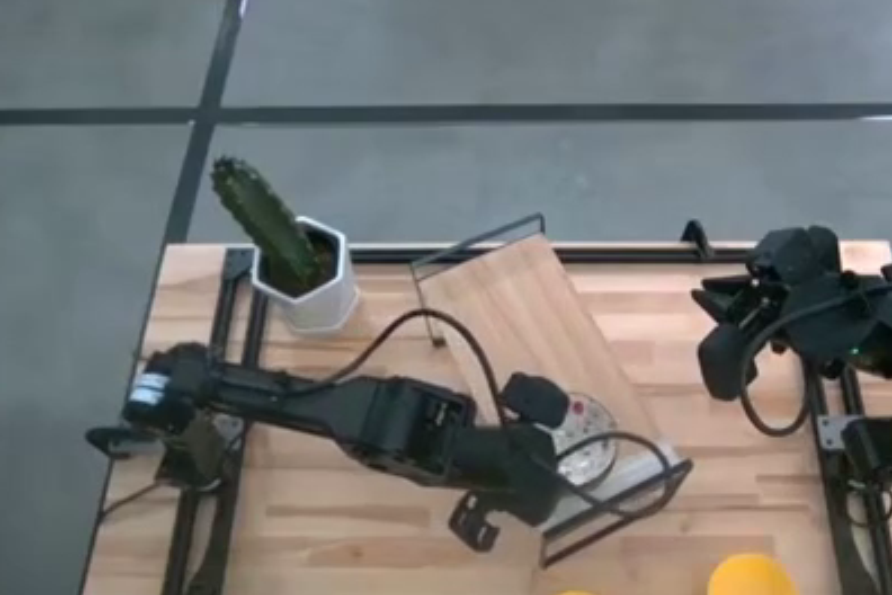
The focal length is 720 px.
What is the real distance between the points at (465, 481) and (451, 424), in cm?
4.9
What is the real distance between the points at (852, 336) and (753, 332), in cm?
13.9
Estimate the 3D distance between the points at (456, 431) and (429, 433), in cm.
4.3
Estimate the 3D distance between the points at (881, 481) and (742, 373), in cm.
41.7
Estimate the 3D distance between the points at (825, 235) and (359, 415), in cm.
44.9
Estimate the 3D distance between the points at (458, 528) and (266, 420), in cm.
22.8
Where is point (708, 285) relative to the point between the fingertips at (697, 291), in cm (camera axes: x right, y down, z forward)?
0.9, -0.6, -0.7
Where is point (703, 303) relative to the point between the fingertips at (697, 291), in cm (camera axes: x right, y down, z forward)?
0.1, 1.3, -2.2
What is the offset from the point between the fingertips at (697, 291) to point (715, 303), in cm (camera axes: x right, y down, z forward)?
0.6, 1.4, -4.2
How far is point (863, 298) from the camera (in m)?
0.501
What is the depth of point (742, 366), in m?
0.619
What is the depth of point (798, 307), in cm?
53.1
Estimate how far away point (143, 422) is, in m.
0.650
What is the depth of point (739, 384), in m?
0.625
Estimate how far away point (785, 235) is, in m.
0.593
